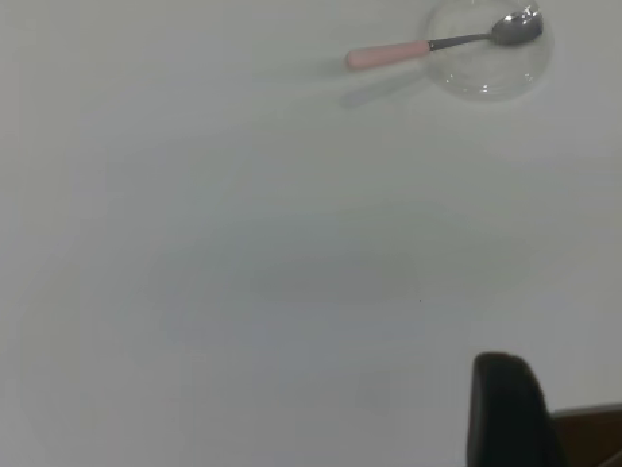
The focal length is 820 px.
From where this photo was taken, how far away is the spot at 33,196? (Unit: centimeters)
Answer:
52.8 centimeters
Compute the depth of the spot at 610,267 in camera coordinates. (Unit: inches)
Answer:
18.9 inches
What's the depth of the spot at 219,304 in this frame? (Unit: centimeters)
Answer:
48.8 centimeters
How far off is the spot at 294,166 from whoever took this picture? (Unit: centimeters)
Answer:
52.4 centimeters
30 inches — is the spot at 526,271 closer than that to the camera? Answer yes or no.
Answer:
Yes
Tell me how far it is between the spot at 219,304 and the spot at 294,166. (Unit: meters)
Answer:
0.101 meters
